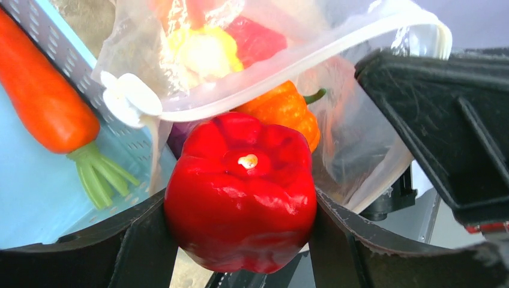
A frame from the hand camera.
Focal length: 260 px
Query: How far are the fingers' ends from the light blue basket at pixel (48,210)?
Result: about 17.6 centimeters
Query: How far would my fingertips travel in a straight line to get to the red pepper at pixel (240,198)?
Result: about 5.0 centimeters
